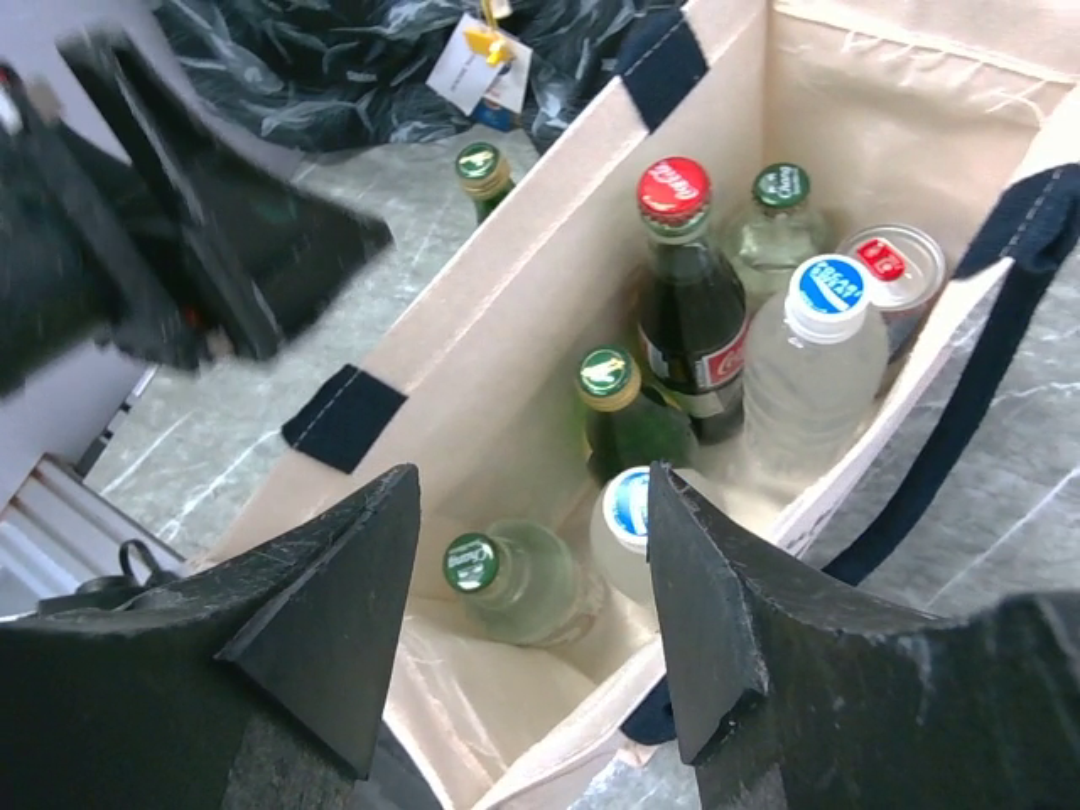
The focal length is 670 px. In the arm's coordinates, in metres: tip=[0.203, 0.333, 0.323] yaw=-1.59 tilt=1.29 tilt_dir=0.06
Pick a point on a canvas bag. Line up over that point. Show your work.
Canvas bag: pixel (507, 321)
Spot straight below the gripper: (636, 569)
Gap right in the picture ≈ -0.044 m
Gap up in the picture ≈ 0.099 m
Picture right, in the arm's axes = (cos(yaw), sin(yaw)) = (cos(-1.59), sin(-1.59)) = (-0.019, -1.000)
Picture up, in the arm's axes = (-sin(yaw), cos(yaw)) = (1.000, -0.019)
Move = gap right × picture right + gap up × picture up = -0.044 × (-0.019, -1.000) + 0.099 × (1.000, -0.019) = (0.100, 0.042) m
New position = tip + move = (0.203, 0.333) + (0.100, 0.042) = (0.303, 0.375) m
Length of the move = √(0.100² + 0.042²) = 0.108 m
Already lined up (within 0.02 m)? 0.108 ≥ 0.02, so no
